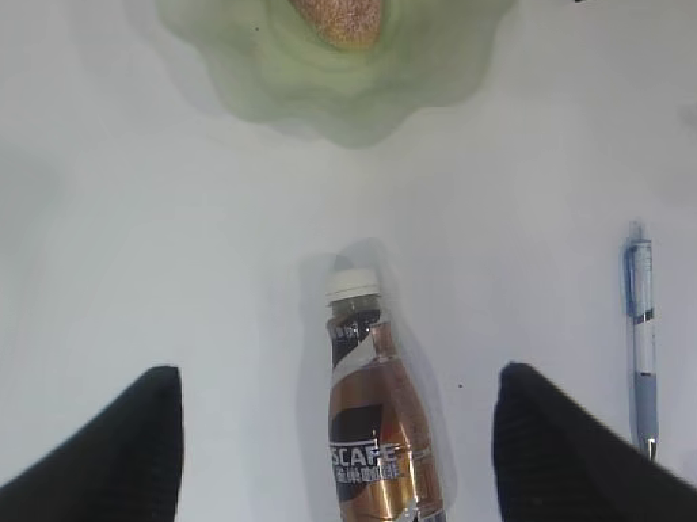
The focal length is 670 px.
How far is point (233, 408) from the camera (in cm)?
41.5
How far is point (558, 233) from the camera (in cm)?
43.7
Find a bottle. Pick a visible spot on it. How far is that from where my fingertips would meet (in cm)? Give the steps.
Where the fingertips would meet: pixel (338, 412), depth ≈ 12.0 cm
Bottle: pixel (380, 464), depth ≈ 35.8 cm
Ahead = object depth - fingertip depth = 35.8 - 12.0 = 23.8 cm
Right of the fingertips ≈ 2.7 cm
Down from the fingertips ≈ 9.0 cm
Straight-line distance = √(ahead² + right² + down²) = √(23.8² + 2.7² + 9.0²) = 25.6 cm
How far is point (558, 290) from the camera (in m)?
0.432
